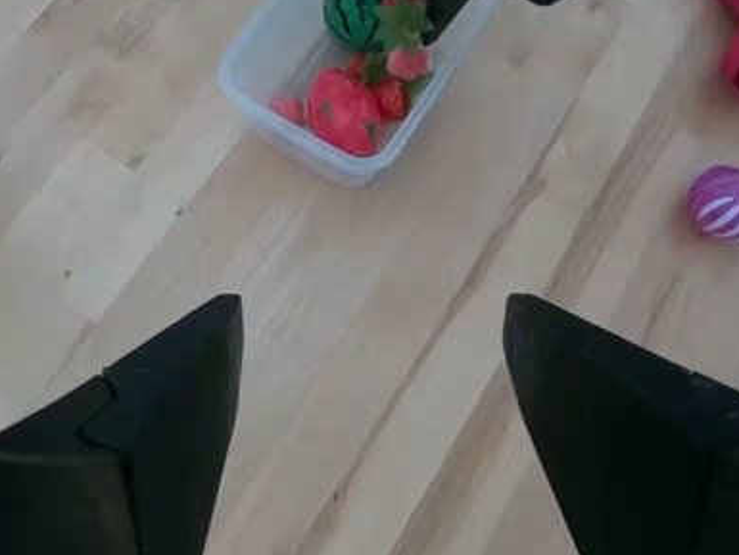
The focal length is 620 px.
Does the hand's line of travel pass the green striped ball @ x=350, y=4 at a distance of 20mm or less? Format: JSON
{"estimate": false}
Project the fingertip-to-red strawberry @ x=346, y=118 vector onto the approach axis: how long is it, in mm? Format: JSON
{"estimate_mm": 302}
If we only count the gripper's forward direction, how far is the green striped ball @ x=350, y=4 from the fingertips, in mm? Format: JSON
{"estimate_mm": 343}
